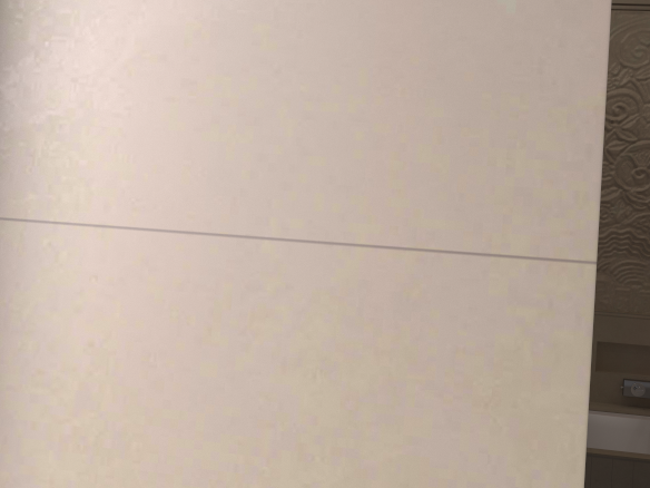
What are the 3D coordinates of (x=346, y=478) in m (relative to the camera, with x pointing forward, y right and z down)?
(0.63, 0.01, 0.15)

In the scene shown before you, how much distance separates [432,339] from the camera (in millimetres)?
617

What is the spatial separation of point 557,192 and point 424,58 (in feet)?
0.39

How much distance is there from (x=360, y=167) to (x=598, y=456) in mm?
2723

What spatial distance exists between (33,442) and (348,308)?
231 millimetres

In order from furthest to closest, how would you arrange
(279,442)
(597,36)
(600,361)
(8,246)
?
(600,361)
(8,246)
(279,442)
(597,36)

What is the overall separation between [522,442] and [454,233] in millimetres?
133

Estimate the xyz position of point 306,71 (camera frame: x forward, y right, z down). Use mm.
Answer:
(633, -12, -111)

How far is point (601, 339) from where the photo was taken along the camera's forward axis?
4135 millimetres

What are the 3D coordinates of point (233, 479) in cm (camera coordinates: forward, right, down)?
(64, -6, 15)

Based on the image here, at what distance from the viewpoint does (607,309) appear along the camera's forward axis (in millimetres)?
4157

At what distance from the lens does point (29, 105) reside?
26.5 inches

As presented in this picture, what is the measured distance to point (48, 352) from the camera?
67cm

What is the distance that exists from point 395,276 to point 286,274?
0.23 feet

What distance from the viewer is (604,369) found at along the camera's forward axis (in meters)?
4.17

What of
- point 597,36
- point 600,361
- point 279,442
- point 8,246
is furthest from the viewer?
point 600,361

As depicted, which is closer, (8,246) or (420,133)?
(420,133)

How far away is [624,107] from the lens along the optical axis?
4.14 m

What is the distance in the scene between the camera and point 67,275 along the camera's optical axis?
0.67 metres

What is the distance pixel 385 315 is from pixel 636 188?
3.75 m

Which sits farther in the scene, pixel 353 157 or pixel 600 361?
pixel 600 361

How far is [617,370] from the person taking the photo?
4.16 metres

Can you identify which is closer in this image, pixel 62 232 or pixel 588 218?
pixel 588 218
